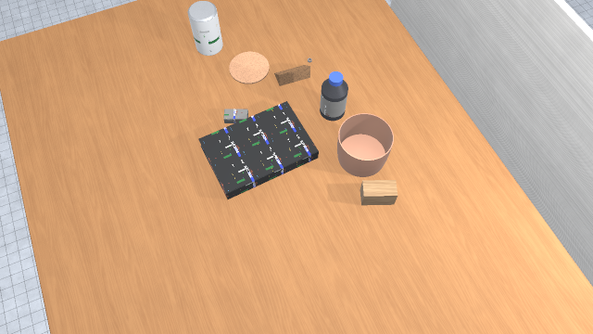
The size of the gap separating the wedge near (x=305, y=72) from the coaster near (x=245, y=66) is 1.4 centimetres.
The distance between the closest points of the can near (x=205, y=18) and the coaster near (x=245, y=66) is 4.1 centimetres.
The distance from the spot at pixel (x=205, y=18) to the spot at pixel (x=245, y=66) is 14.9 centimetres.
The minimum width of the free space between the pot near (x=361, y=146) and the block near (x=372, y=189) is 2.6 centimetres.
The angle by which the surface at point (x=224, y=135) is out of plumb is 90°.
